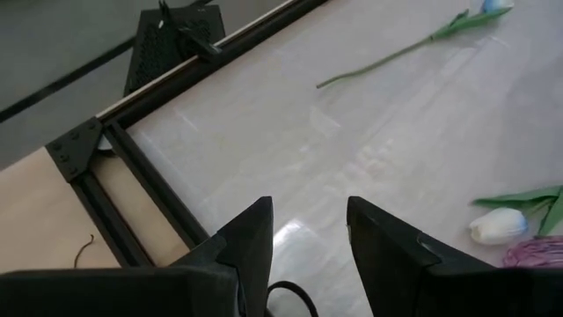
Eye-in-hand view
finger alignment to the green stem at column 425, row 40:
197 mm to the right; 80 mm up
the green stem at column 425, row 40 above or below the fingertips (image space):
above
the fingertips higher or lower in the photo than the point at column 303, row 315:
higher
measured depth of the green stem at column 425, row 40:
420 mm
